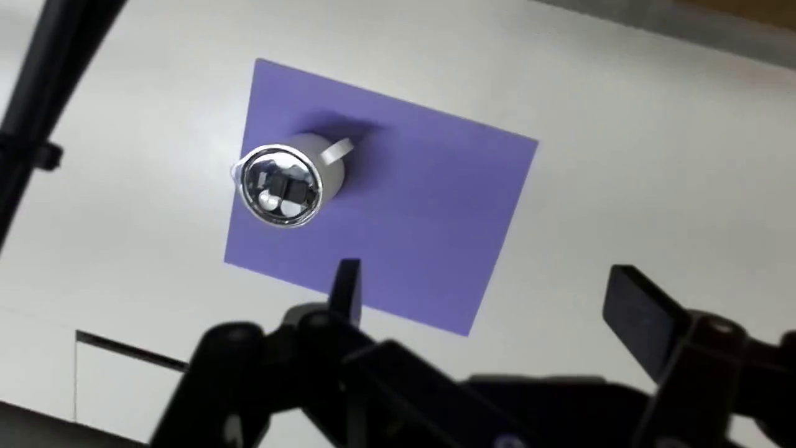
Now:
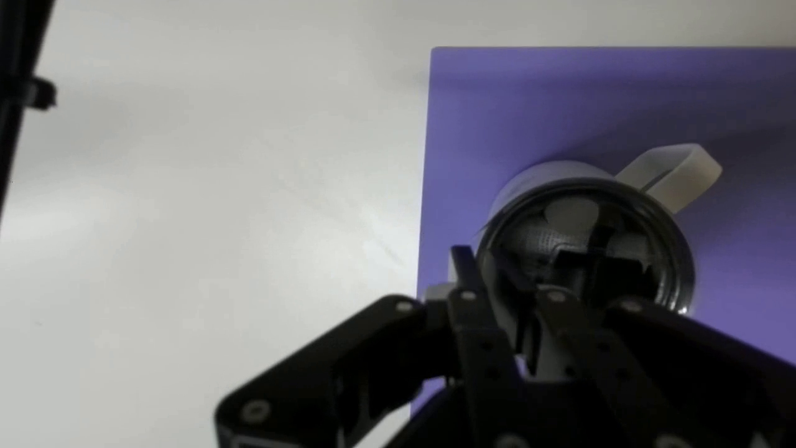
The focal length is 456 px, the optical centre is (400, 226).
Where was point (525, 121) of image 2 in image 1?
[298, 108]
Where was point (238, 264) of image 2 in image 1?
[124, 154]
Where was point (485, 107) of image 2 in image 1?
[279, 96]
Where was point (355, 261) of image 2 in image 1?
[198, 165]
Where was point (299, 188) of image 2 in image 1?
[169, 116]
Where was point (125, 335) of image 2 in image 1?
[36, 187]
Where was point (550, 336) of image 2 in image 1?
on the gripper
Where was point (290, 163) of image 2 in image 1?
[165, 100]
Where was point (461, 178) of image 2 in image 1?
[263, 131]
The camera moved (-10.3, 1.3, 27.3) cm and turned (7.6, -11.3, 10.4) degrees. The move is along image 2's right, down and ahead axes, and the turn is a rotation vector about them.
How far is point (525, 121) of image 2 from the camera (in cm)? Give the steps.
In image 1: (298, 108)
Lens distortion: small
Without the rotation = (298, 108) rotated by (-7.6, 11.3, -10.4) degrees = (377, 184)
Shift in x = 377 − 525 = -148 px
Pixels from centre = 377 − 400 = -23 px
Depth = (focal length × move right − pixels from centre × move ahead) ÷ shift = (456 × (-10.3) − (-23) × 27.3) ÷ (-148) = (-4696.8 − (-627.9)) ÷ (-148) = -4068.9 ÷ (-148) = 27.5 cm
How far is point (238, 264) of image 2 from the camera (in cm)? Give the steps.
In image 1: (124, 154)
Lens distortion: small
Without the rotation = (124, 154) rotated by (-7.6, 11.3, -10.4) degrees = (234, 257)
Shift in y = 257 − 264 = -7 px, too small to triangulate
Estimated depth ≈ 34.7 cm
